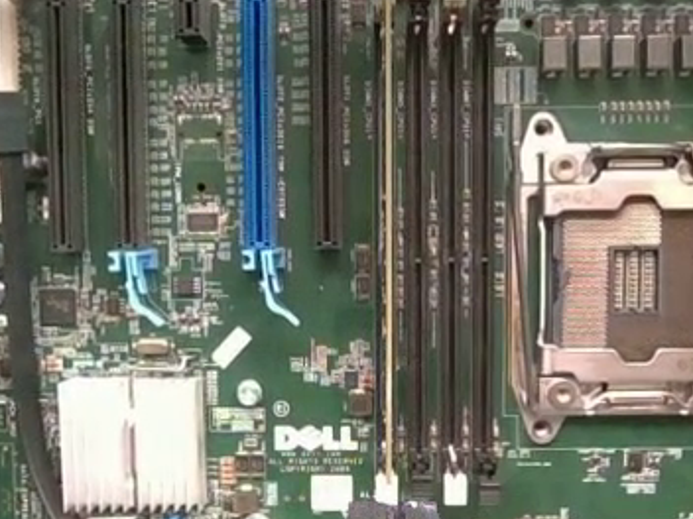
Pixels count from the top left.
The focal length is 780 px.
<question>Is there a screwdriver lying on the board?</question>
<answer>No, there isn't one.</answer>
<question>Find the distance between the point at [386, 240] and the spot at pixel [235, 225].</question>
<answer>49 mm</answer>
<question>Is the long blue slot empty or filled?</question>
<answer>The long blue slot is empty.</answer>
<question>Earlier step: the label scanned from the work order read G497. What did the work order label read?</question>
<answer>The work order label read G497.</answer>
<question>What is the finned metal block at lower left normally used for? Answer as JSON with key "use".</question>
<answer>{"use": "drawing heat away from a chip"}</answer>
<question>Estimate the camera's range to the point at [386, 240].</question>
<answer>243 mm</answer>
